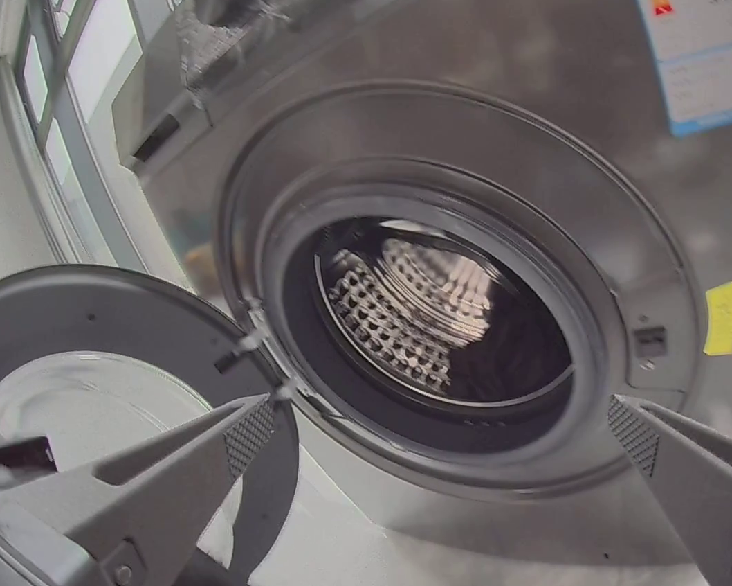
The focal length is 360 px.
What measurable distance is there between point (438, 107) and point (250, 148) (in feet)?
0.542

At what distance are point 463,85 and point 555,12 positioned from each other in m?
0.062

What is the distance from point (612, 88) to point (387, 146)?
0.136 m

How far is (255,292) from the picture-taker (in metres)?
0.397

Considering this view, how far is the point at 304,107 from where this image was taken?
22.5cm

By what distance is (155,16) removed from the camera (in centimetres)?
100.1

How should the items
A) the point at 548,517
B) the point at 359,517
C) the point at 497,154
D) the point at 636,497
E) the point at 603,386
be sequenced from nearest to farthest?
the point at 497,154 → the point at 603,386 → the point at 636,497 → the point at 548,517 → the point at 359,517

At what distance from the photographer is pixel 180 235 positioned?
41.2 centimetres

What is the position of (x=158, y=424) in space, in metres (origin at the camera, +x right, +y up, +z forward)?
(-0.200, -0.130, 0.329)

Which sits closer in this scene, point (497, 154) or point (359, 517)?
point (497, 154)

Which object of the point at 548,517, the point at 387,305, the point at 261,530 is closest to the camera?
the point at 548,517

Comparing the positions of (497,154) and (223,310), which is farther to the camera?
(223,310)

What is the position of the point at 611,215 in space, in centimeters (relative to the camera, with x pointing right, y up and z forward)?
(13.4, 3.8, 16.5)

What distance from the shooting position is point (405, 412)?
447mm

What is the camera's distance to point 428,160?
0.206 m

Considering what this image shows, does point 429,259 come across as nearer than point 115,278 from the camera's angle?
No

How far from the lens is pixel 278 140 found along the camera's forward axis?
0.255 meters

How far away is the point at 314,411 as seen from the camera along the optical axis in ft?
1.608

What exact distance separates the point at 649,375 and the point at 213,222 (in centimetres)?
40.9

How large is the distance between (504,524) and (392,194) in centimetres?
45.9

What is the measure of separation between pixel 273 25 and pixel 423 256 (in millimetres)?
450

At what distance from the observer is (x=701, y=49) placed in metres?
0.092

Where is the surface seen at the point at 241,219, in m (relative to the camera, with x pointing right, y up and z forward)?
(-0.119, 0.066, 0.334)
